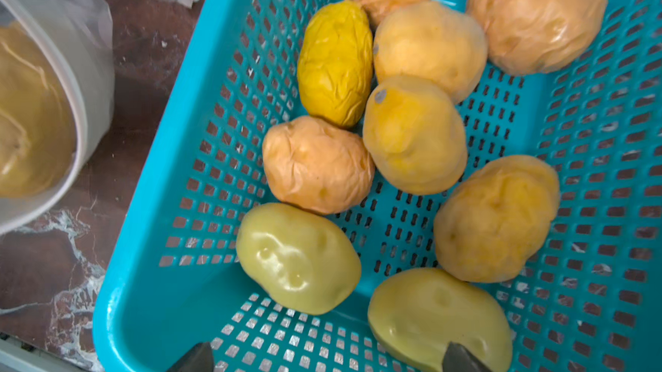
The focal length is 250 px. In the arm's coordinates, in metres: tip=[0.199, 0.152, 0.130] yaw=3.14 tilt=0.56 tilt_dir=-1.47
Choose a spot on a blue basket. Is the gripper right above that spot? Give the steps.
Blue basket: pixel (597, 303)
Spot straight below the gripper: (334, 301)
Error right in the image: about 0.142 m
Error up in the image: about 0.008 m
Image right, in the arm's axes = (cos(yaw), sin(yaw)) = (cos(3.14), sin(3.14)) = (-1.000, 0.002)
Image up, in the arm's axes = (-sin(yaw), cos(yaw)) = (-0.002, -1.000)
Move = error right * image right + error up * image up = 0.142 * (-1.000, 0.002) + 0.008 * (-0.002, -1.000) = (-0.142, -0.008) m
New position = tip + move = (0.199, 0.152) + (-0.142, -0.008) = (0.057, 0.144) m
Length of the move = sqrt((-0.142)^2 + (-0.008)^2) = 0.142 m
Lined up (within 0.02 m)? 0.142 >= 0.02, so no
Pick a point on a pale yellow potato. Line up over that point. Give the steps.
Pale yellow potato: pixel (497, 214)
Spot straight below the gripper: (334, 301)
Error right in the image: about 0.099 m
Error up in the image: about 0.053 m
Image right, in the arm's axes = (cos(yaw), sin(yaw)) = (cos(3.14), sin(3.14)) = (-1.000, 0.002)
Image up, in the arm's axes = (-sin(yaw), cos(yaw)) = (-0.002, -1.000)
Move = error right * image right + error up * image up = 0.099 * (-1.000, 0.002) + 0.053 * (-0.002, -1.000) = (-0.099, -0.053) m
New position = tip + move = (0.199, 0.152) + (-0.099, -0.053) = (0.100, 0.099) m
Length of the move = sqrt((-0.099)^2 + (-0.053)^2) = 0.112 m
Lined up before the move (within 0.02 m)? 0.112 >= 0.02, so no
